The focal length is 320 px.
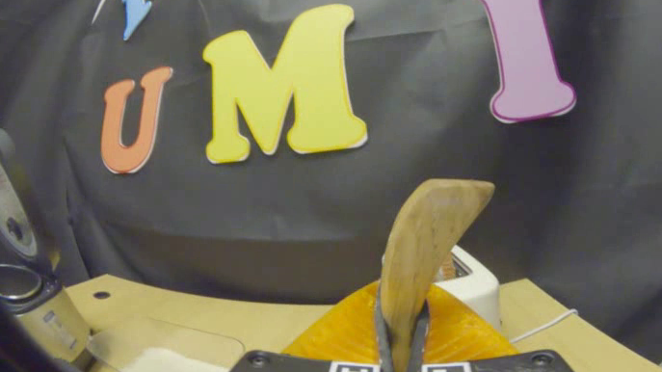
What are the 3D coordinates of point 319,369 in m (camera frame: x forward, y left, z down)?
(0.074, 0.006, 0.058)

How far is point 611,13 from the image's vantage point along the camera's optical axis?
0.33 m

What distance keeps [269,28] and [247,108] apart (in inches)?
7.97

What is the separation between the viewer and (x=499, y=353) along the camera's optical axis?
0.08m

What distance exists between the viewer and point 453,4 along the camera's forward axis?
0.46 metres

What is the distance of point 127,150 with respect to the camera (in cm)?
76.7

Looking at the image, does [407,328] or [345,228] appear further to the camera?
[345,228]

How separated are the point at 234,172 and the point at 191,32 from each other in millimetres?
449

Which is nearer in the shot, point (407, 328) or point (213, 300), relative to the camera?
point (407, 328)

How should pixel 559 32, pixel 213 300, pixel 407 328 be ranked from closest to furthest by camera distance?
pixel 407 328
pixel 559 32
pixel 213 300

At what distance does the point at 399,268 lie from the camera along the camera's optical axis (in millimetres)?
104

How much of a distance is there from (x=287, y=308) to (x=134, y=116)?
699mm

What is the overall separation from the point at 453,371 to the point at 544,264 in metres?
0.57

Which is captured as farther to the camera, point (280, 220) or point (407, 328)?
point (280, 220)

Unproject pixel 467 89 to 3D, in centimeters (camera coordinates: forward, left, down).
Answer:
(47.3, -22.5, -18.5)

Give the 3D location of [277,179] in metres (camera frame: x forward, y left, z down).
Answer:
(0.610, 0.105, -0.013)

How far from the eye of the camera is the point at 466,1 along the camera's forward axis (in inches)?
17.78

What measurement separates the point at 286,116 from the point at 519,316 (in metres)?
0.58

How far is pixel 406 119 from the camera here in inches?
20.34

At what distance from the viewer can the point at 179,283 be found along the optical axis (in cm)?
74.3

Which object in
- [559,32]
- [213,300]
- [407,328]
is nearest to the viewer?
[407,328]

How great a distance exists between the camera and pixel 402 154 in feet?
1.73

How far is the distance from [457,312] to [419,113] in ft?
1.51
